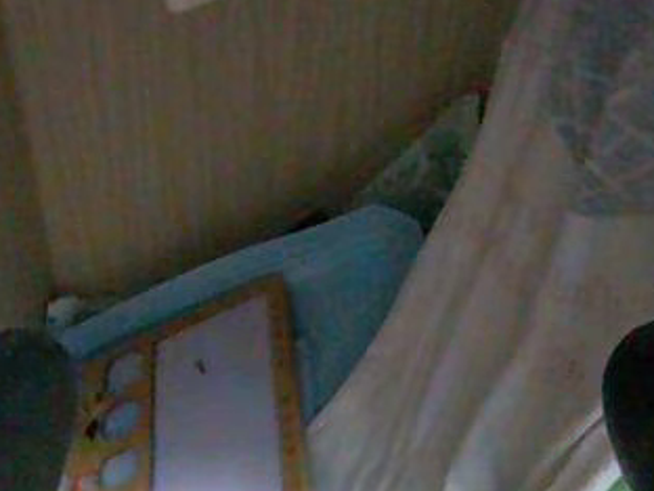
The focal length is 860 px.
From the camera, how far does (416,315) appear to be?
413 millimetres

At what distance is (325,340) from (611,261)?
0.720ft

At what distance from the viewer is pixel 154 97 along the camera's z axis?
0.495m

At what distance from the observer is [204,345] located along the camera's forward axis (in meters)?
0.524

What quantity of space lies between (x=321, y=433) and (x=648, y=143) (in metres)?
0.234

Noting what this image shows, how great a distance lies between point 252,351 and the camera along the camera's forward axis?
0.506 m

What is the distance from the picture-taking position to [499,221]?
36.7 cm

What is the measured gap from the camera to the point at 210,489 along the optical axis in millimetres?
455

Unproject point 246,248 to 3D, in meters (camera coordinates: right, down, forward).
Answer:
(-0.050, 0.003, 0.530)

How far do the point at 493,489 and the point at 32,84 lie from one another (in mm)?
335

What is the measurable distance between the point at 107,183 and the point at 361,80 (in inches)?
6.64

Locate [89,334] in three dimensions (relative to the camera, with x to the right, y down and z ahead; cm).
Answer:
(-16.1, 6.1, 56.8)

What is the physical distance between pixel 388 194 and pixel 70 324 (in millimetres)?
235

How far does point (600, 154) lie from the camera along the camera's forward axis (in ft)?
1.037

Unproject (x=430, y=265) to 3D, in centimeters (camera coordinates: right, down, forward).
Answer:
(4.9, 1.0, 40.9)

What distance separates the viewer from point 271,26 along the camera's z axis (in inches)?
18.51

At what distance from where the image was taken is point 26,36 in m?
0.471

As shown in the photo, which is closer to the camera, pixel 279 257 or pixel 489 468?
pixel 489 468

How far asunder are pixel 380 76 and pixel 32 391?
1.404ft

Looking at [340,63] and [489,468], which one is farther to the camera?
[340,63]
